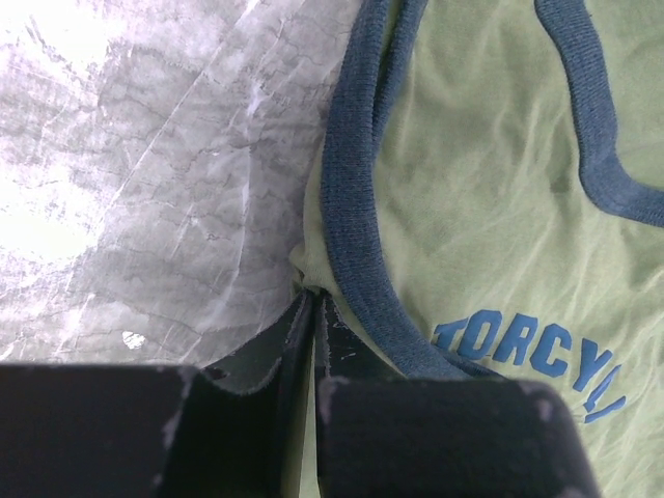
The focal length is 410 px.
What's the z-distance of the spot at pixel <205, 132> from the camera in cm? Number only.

11.9

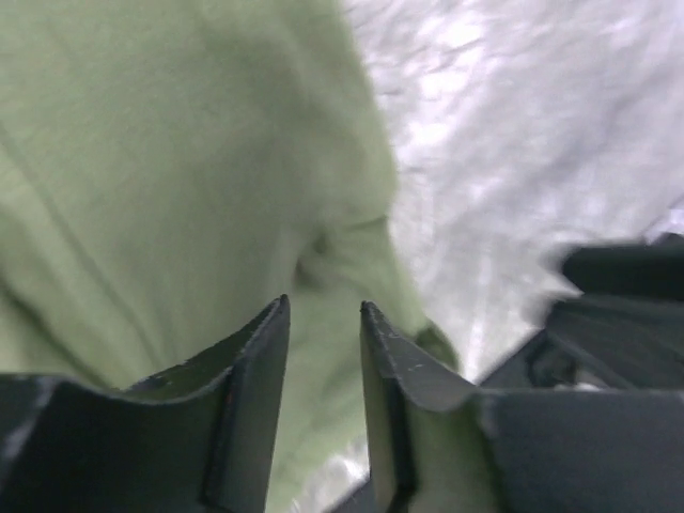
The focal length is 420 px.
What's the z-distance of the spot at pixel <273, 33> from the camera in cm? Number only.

15.0

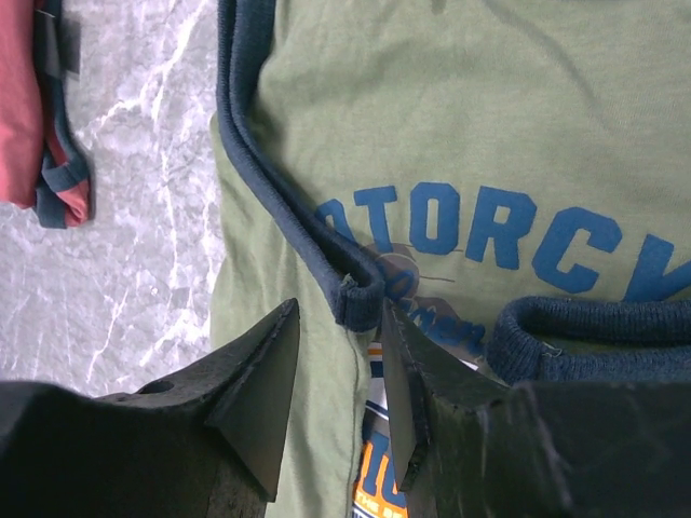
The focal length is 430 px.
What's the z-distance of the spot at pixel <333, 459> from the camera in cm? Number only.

20.8

